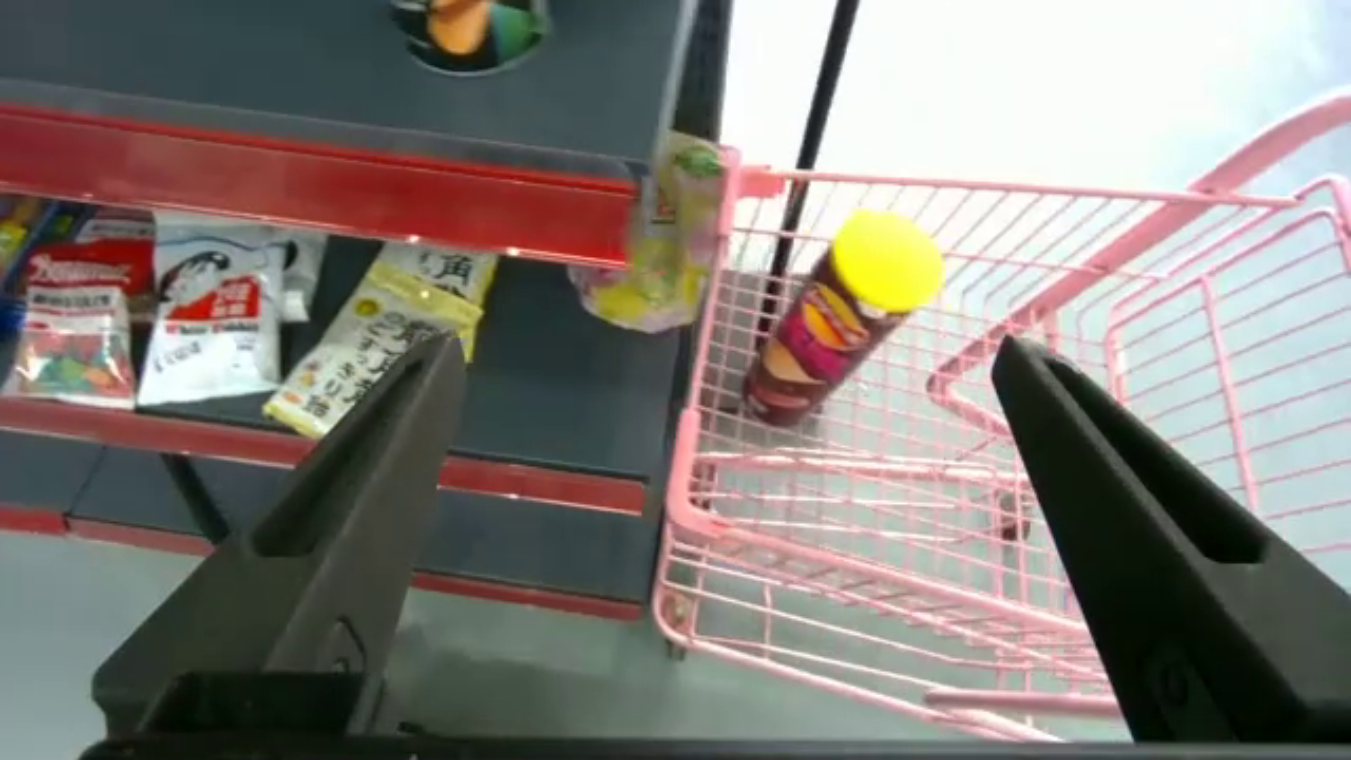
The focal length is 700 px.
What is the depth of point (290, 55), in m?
0.29
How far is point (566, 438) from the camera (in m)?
0.67
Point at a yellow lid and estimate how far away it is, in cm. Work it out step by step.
Pixel: (889, 256)
Endpoints: (847, 221), (927, 301)
Span in pixels = sqrt((927 - 847)^2 + (301 - 221)^2) = 113 px
Actual span ≈ 6.7 cm
Depth = focal length * actual span / span in pixels = 700 * 6.7 / 113 = 41.5 cm
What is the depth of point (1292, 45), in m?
1.74
